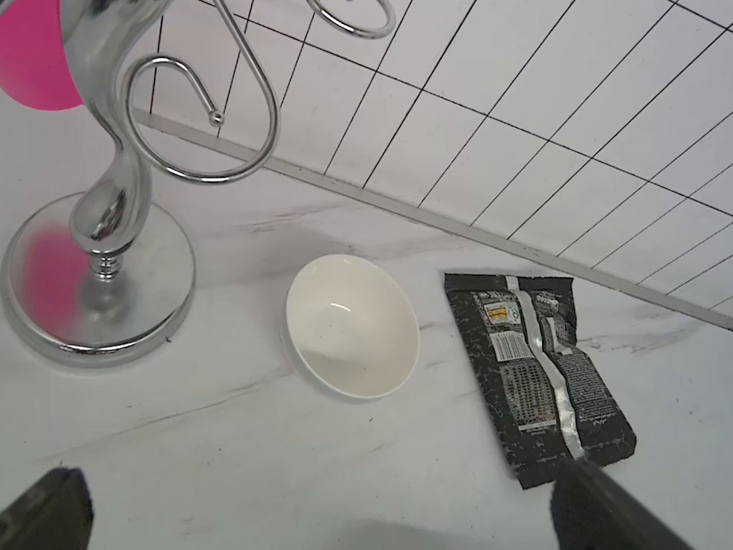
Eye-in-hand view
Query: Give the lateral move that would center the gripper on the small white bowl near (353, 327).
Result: right by 4.1 cm
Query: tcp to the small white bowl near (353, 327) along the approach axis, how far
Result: 29.0 cm
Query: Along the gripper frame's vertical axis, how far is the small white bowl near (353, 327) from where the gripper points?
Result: down by 20.5 cm
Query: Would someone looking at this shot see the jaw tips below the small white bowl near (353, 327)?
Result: yes
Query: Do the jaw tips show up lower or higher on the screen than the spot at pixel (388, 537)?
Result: higher
